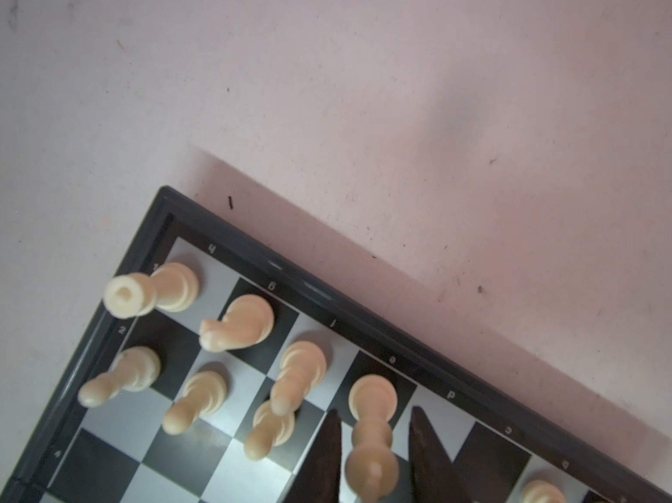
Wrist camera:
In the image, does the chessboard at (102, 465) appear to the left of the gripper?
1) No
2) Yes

2

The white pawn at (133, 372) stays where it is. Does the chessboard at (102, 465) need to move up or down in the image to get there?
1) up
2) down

1

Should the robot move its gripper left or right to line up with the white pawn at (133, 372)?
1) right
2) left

2

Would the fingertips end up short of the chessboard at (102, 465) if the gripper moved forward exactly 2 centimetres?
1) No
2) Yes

1

